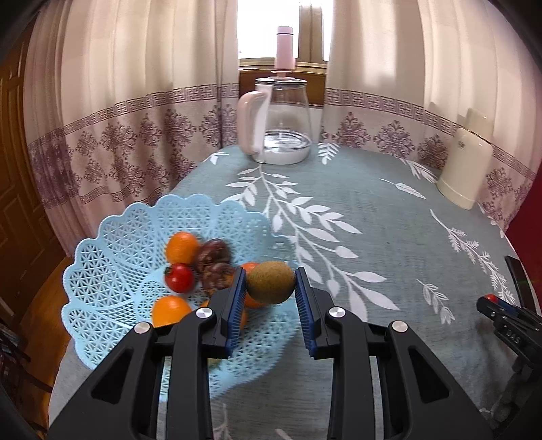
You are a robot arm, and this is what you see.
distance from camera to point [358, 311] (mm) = 183
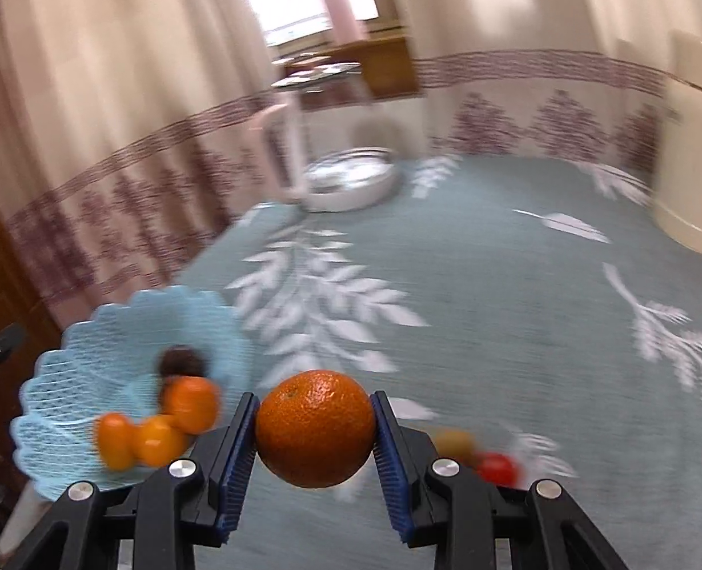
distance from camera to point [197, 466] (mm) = 68
